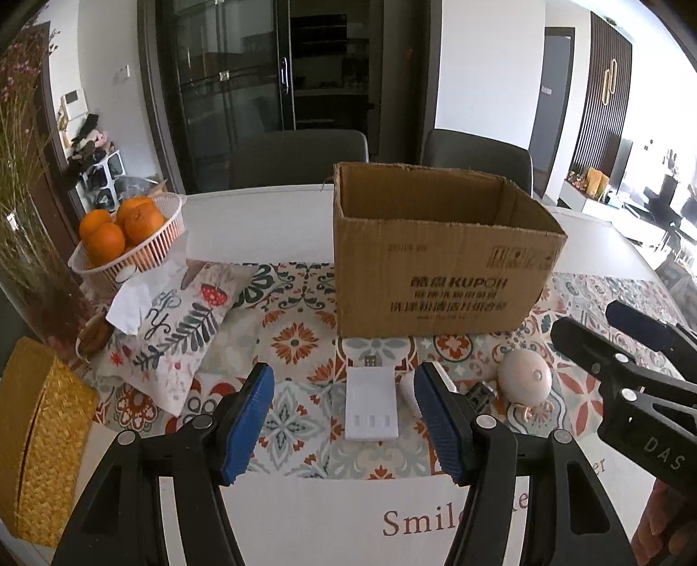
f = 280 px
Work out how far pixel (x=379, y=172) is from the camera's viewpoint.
315 millimeters

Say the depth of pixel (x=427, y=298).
260 millimeters

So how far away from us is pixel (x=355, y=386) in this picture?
251 millimeters

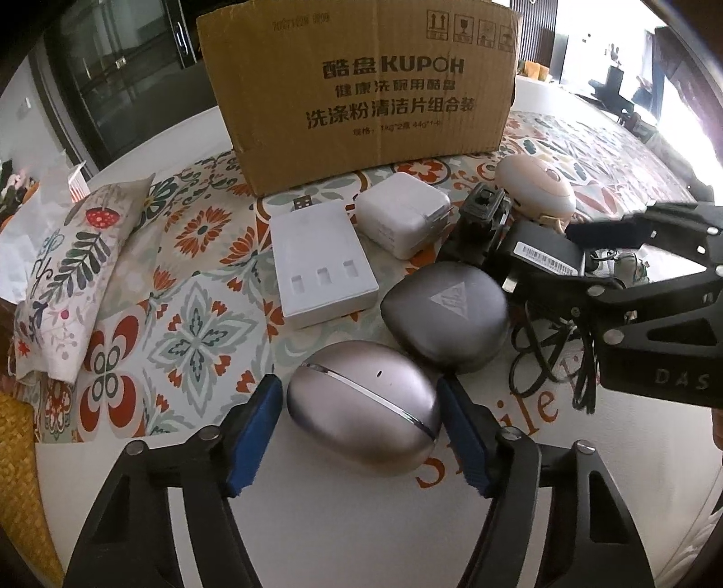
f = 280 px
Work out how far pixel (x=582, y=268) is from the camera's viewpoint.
110 millimeters

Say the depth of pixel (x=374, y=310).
143 millimeters

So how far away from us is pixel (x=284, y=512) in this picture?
96 millimeters

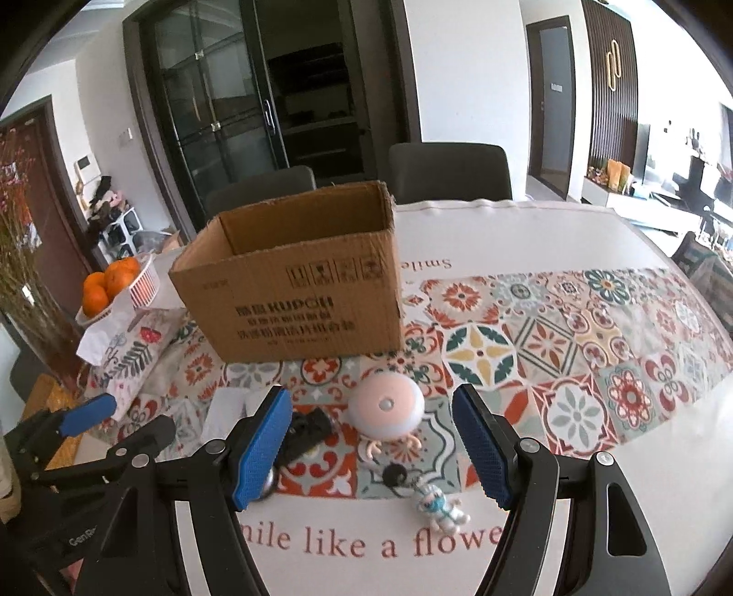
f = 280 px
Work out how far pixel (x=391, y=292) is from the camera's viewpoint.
249 millimeters

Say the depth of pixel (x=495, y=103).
993 millimeters

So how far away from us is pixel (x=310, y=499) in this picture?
208 millimeters

